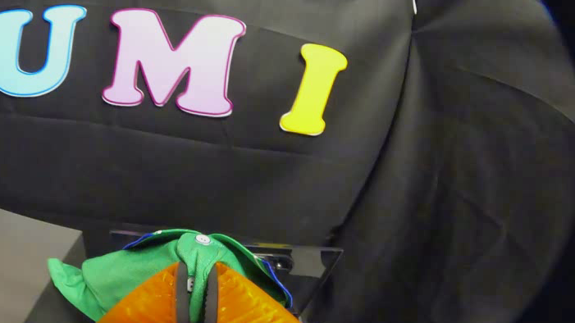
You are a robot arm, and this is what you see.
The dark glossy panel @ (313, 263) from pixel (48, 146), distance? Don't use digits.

seventy-three centimetres

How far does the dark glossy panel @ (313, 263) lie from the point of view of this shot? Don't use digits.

thirty-nine centimetres

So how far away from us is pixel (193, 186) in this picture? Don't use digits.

seventy-two centimetres

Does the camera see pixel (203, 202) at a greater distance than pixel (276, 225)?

no

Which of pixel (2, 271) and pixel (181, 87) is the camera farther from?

pixel (181, 87)

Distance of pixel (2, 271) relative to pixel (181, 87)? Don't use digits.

sixty centimetres

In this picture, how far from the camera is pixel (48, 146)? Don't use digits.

fifty-two centimetres

